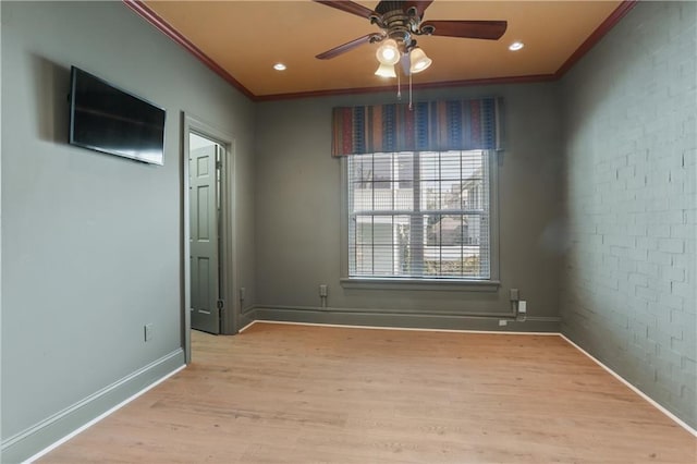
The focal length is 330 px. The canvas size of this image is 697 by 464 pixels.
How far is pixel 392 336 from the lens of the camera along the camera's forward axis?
11.8 feet

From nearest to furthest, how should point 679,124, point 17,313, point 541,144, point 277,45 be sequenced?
1. point 17,313
2. point 679,124
3. point 277,45
4. point 541,144

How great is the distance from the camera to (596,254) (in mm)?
2904

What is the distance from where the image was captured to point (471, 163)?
374 cm

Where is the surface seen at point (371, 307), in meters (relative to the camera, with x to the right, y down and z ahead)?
(0.28, 0.90, 3.92)

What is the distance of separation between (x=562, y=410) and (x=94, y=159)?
336cm

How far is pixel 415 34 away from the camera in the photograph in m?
2.04

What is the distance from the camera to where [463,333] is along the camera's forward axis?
3635 mm

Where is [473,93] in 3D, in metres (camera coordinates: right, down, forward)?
(1.39, -1.55, 3.69)

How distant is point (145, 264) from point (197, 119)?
4.60ft

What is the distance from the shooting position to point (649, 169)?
2.26m

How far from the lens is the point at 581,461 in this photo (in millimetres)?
1669

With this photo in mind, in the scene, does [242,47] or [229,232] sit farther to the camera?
[229,232]

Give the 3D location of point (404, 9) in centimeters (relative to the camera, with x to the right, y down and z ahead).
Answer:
(32, -128, 190)

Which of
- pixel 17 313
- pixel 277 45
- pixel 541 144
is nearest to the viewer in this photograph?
pixel 17 313

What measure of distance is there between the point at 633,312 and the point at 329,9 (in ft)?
10.3

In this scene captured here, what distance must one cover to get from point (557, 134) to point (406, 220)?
1836 millimetres

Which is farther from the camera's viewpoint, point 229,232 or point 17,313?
point 229,232

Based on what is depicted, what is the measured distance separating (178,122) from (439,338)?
3.23 metres

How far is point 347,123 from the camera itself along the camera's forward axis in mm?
3885

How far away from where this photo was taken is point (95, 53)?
2086 millimetres

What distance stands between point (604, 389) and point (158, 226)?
11.6 ft

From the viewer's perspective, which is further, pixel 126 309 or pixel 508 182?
pixel 508 182
